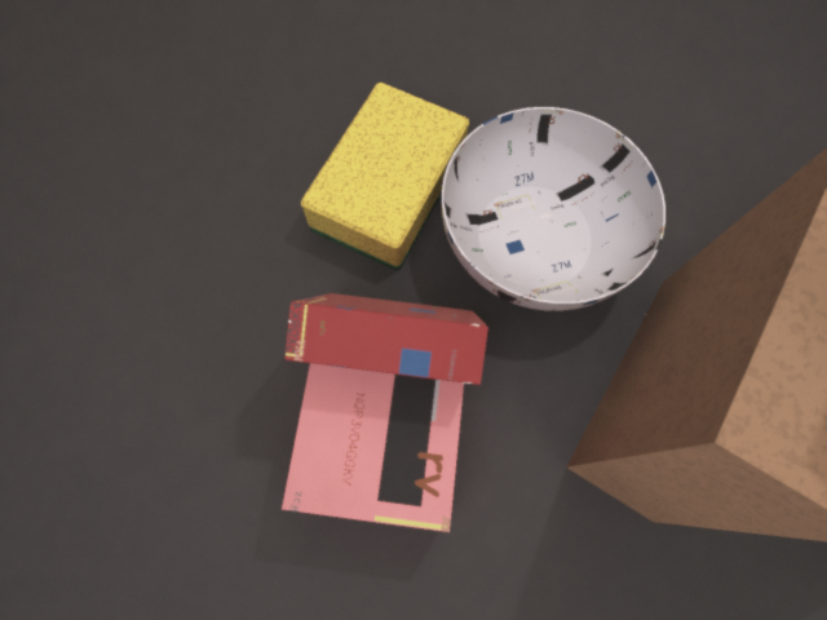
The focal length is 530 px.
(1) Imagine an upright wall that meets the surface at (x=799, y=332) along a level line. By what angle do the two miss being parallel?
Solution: 90°
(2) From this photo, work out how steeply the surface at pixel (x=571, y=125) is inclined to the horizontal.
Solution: 81°
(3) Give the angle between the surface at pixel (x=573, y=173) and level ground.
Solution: 45°
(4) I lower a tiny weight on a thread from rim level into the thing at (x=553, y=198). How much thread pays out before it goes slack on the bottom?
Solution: 4 cm
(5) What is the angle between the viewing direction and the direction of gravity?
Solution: 19°
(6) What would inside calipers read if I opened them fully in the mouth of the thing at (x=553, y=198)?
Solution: 12 cm
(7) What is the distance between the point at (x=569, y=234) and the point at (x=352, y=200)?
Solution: 13 cm
